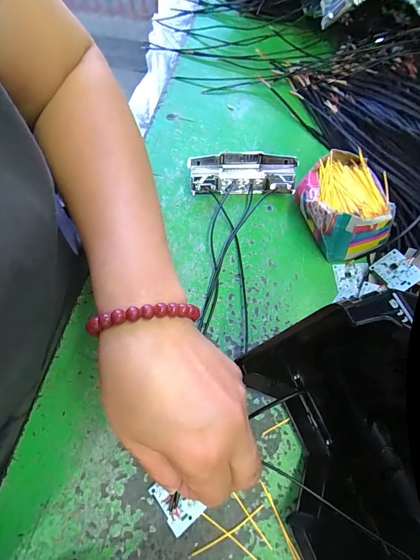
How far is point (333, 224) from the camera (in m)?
0.244
